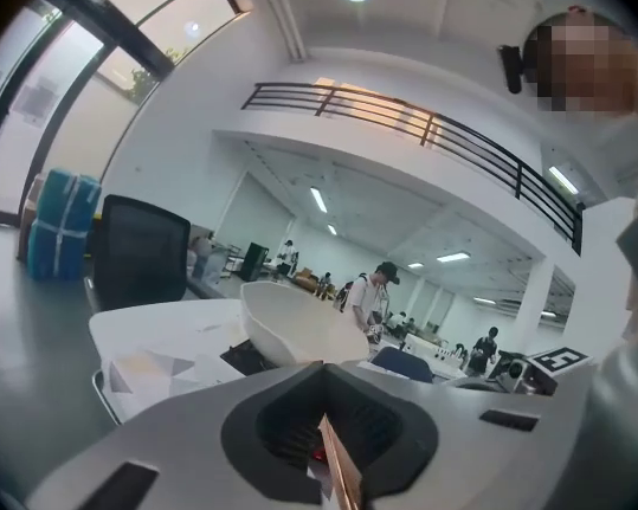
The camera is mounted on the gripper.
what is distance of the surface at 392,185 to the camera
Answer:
8.4 feet.
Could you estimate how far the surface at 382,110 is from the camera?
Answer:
7.2 feet.
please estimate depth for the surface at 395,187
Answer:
8.4 feet.
